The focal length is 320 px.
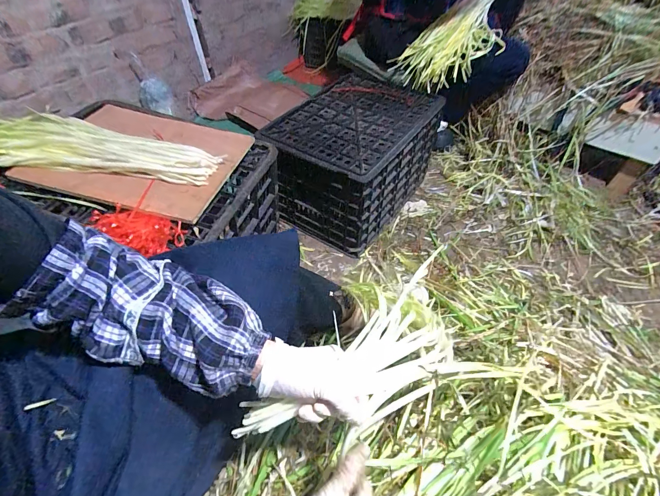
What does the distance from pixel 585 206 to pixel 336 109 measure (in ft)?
2.79

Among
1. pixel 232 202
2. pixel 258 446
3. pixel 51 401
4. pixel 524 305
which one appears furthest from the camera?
pixel 524 305

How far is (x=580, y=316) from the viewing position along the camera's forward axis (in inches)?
29.42

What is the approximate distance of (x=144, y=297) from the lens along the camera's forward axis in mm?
323

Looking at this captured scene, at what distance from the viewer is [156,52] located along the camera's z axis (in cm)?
111.6

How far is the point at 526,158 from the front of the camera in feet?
3.47

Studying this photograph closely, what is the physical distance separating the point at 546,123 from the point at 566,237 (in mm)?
406

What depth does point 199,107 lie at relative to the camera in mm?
1343

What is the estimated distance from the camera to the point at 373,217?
86.9 centimetres

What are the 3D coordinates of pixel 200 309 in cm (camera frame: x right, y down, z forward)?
(-13.1, 6.2, 32.3)

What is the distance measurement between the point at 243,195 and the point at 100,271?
14.64 inches

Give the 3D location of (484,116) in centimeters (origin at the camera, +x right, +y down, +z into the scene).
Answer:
(55.8, -47.4, 116.0)

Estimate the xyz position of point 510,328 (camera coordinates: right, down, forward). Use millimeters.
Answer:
(383, 170, 681)

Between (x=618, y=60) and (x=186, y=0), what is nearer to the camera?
(x=618, y=60)

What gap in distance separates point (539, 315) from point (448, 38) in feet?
2.81

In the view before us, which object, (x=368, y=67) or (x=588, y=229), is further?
(x=368, y=67)

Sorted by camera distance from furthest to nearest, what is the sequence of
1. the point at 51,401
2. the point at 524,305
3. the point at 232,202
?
1. the point at 524,305
2. the point at 232,202
3. the point at 51,401

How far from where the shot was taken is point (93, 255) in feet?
1.01

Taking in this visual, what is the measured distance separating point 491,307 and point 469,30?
85.5cm

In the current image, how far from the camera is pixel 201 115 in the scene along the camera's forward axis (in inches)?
53.46

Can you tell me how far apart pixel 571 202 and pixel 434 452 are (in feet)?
3.09

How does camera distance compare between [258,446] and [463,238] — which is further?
[463,238]

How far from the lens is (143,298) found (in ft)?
1.06
